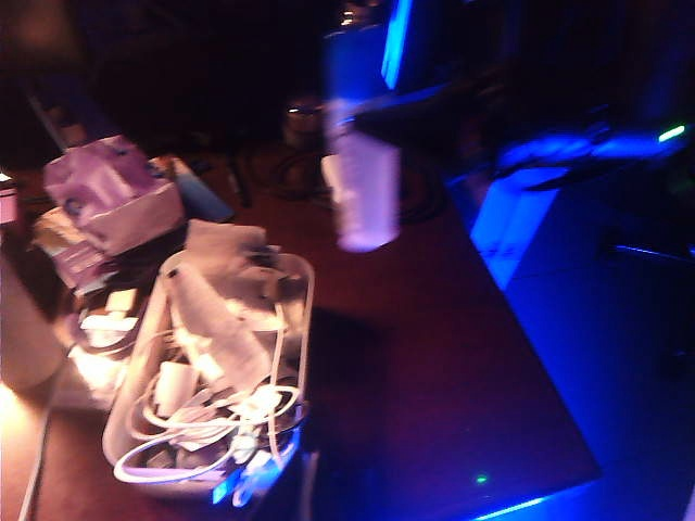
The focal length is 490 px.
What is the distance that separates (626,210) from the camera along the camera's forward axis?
1837mm

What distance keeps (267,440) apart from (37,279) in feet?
1.15

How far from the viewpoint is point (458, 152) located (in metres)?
0.30

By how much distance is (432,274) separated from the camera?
0.62 m

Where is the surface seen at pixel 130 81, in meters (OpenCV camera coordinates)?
(-0.369, -0.294, 0.809)

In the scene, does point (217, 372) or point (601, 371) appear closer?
point (217, 372)

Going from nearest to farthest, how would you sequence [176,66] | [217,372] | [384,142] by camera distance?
[384,142]
[217,372]
[176,66]

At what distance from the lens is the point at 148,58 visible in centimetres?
85.1

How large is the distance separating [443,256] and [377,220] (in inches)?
11.48

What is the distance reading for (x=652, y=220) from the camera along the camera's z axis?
71.22 inches

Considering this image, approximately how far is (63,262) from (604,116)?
0.57m

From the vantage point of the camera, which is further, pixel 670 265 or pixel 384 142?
pixel 670 265

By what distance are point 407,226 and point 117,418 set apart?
0.42 m

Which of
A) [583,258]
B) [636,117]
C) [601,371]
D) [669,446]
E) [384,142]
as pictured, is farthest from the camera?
[583,258]

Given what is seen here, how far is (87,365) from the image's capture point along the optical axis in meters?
0.51

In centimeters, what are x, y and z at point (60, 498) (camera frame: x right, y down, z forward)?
(-26.0, 20.8, 43.3)

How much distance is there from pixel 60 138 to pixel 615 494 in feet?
4.47

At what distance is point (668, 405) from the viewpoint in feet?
4.46

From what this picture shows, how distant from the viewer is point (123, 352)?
0.52 metres

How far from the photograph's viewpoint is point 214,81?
2.720ft

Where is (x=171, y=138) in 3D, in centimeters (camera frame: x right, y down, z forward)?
(-27.5, -18.3, 73.4)

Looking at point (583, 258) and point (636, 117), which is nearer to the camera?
point (636, 117)

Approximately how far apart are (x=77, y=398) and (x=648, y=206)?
1.96 meters
